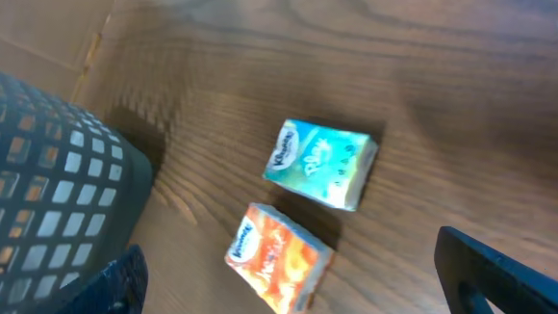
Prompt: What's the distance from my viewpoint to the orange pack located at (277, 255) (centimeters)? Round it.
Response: 22

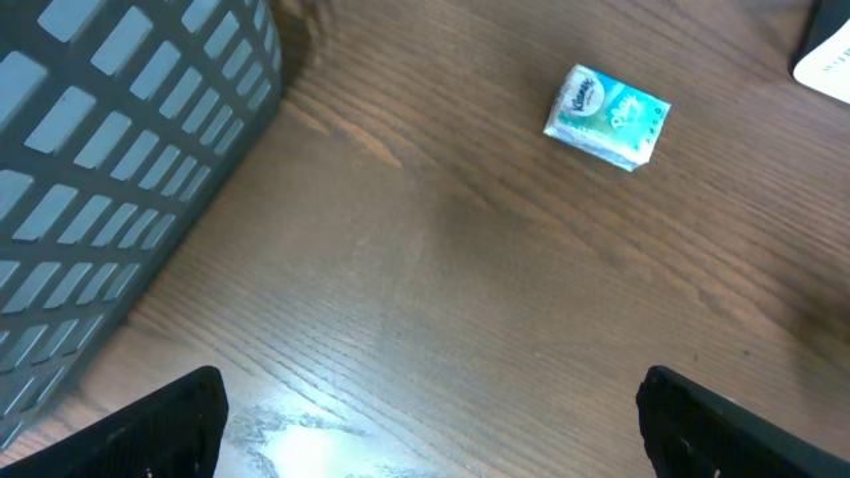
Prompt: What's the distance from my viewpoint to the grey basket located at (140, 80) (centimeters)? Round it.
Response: 18

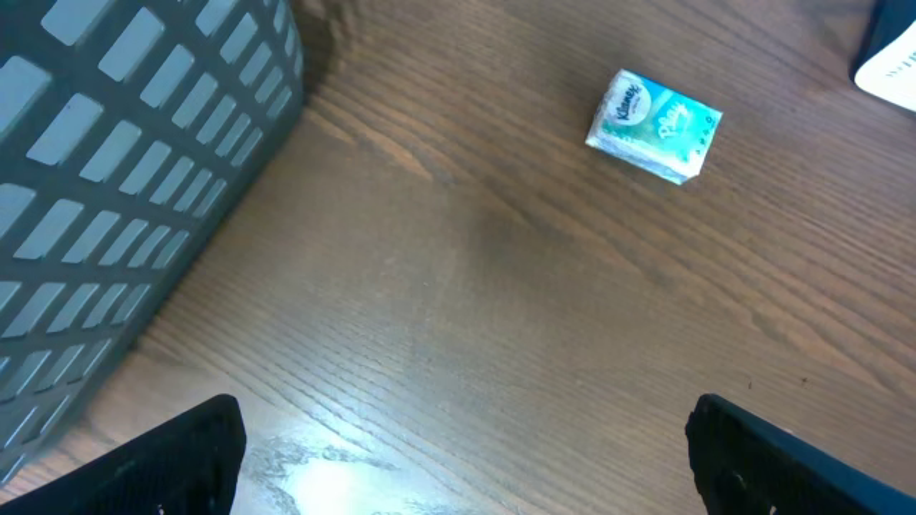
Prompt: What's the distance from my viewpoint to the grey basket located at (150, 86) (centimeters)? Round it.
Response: 18

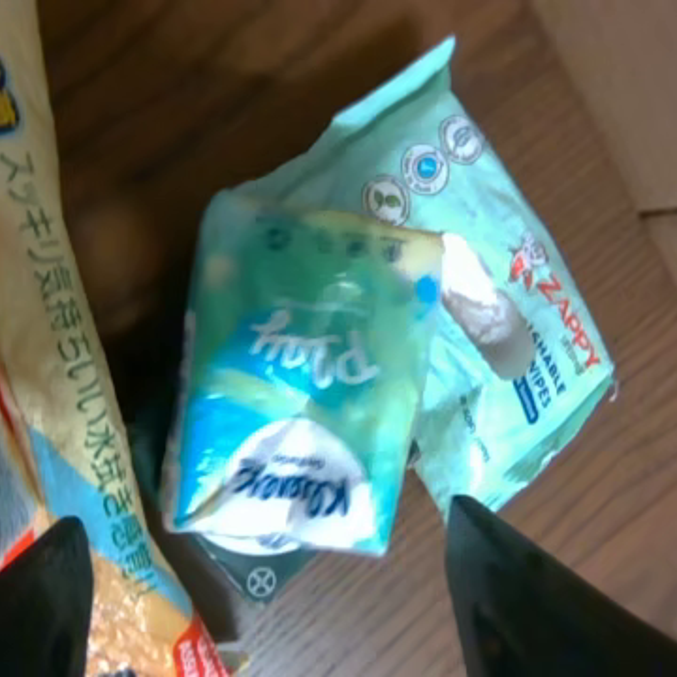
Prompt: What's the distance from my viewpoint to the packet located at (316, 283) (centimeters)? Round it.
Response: 13

